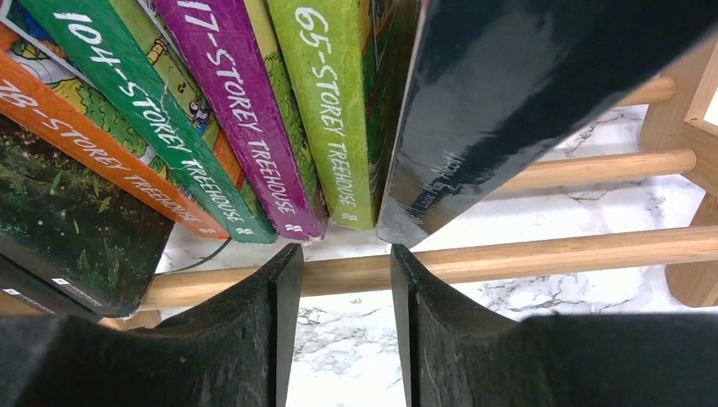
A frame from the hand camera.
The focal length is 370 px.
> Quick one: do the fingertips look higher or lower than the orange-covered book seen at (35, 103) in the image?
lower
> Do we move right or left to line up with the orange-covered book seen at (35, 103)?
left
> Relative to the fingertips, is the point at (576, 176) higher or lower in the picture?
higher
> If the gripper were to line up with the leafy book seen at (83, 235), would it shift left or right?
left
